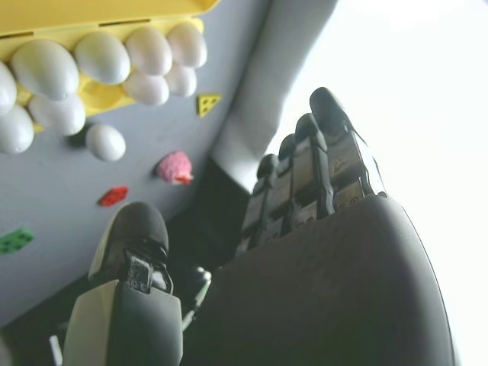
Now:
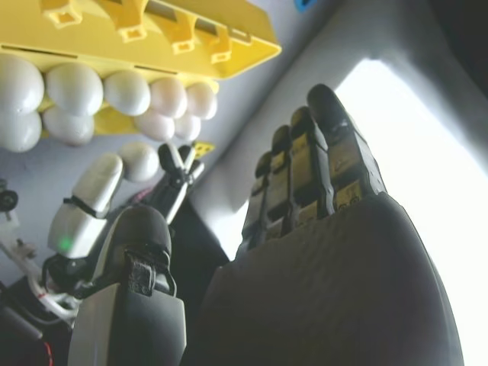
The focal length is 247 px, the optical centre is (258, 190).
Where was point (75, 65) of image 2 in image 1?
[36, 44]
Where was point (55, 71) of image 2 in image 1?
[17, 56]
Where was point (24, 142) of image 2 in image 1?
[20, 143]
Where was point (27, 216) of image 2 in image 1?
[64, 206]
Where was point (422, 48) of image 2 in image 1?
out of view
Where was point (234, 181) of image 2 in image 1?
[250, 129]
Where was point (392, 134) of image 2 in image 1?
[422, 31]
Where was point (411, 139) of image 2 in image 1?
[447, 31]
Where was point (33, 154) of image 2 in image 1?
[43, 149]
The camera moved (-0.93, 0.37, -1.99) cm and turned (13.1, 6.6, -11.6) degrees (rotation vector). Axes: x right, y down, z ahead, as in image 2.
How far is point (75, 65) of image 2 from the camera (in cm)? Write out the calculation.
Match in image 1: (36, 44)
Lens distortion: too large to triangulate
Depth by eye ≈ 18.3 cm
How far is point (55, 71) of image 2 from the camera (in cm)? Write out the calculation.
Match in image 1: (17, 56)
Lens distortion: too large to triangulate
Depth by eye ≈ 17.7 cm
